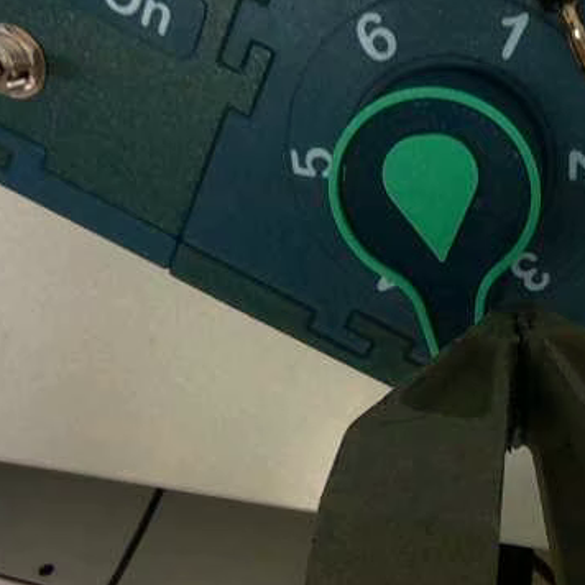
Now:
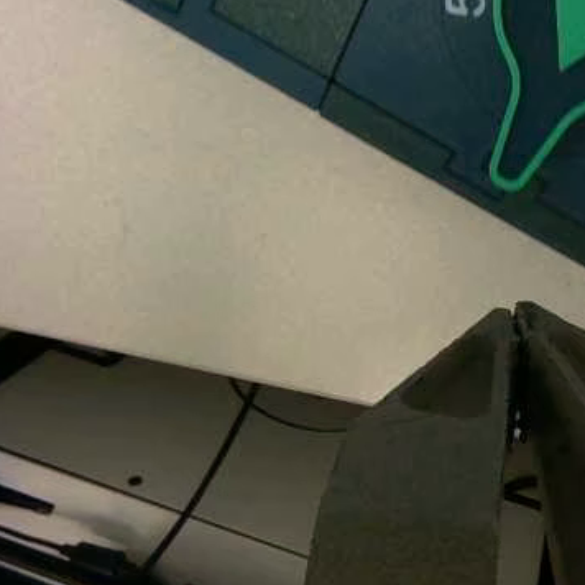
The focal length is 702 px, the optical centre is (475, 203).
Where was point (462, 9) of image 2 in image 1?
[310, 170]
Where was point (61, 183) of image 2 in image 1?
out of view
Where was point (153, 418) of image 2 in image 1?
[67, 498]
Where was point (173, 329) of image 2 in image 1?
[63, 438]
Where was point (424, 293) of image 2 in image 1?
[326, 395]
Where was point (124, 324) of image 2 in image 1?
[9, 435]
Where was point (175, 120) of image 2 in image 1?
[48, 228]
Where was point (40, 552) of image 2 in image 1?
out of view
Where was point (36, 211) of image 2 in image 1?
out of view
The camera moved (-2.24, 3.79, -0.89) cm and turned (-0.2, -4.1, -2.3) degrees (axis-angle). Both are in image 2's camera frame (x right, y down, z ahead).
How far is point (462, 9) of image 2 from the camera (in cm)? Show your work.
In image 1: (310, 170)
Lens distortion: small
With the camera's turn undone = (310, 170) rotated by (0.2, 4.1, 2.3) degrees = (364, 163)
Shift in y = 163 − 9 = 154 px
Pixels from centre = 163 − 203 = -40 px
Depth = (focal length × move down − pixels from centre × move ahead) ÷ shift = (702 × 3.79 − (-40) × (-0.89)) ÷ 154 = (2660.58 − 35.6) ÷ 154 = 2624.98 ÷ 154 = 17.0 cm
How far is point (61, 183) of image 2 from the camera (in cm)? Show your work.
In image 1: out of view, so can't triangulate
Estimated depth ≈ 32.4 cm
